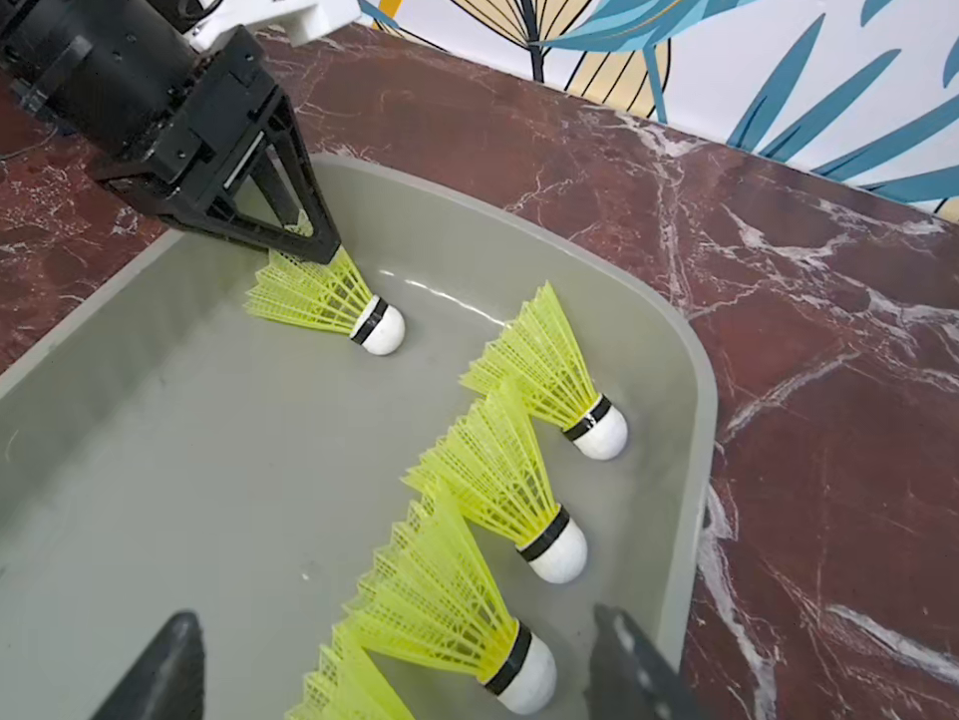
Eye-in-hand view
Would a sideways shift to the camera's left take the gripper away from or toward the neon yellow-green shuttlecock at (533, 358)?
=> away from
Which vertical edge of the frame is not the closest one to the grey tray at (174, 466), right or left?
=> right
